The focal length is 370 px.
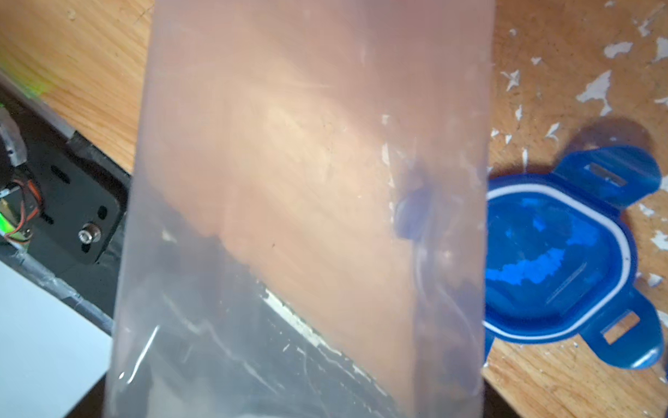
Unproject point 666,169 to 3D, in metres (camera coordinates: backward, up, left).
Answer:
(-0.169, 0.017, -0.136)

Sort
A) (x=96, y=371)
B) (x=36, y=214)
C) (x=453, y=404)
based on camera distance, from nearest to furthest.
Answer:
1. (x=453, y=404)
2. (x=36, y=214)
3. (x=96, y=371)

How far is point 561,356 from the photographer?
0.222 m

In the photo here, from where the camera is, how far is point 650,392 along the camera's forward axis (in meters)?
0.223

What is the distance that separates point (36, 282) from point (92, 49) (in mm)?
197

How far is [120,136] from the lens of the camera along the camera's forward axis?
0.203 m

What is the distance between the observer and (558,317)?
205mm

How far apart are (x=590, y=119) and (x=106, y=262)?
290 millimetres

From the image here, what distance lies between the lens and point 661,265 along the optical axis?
19.0cm

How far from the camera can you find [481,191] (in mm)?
174

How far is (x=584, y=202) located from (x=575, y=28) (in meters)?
0.068

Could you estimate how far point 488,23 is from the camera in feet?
0.492

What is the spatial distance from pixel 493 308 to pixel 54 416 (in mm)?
421

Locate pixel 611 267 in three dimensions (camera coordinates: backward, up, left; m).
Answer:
(-0.189, -0.023, -0.125)

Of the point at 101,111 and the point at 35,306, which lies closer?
the point at 101,111

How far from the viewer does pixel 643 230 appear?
0.183 meters

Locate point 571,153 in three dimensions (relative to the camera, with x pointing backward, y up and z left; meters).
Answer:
(-0.168, 0.024, -0.100)

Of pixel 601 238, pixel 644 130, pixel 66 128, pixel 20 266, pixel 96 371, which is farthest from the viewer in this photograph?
pixel 96 371

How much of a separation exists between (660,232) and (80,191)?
30.7cm

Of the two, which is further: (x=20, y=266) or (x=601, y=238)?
(x=20, y=266)

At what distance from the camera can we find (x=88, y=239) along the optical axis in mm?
229

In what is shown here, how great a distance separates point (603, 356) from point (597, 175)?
0.270 feet

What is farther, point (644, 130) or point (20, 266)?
point (20, 266)
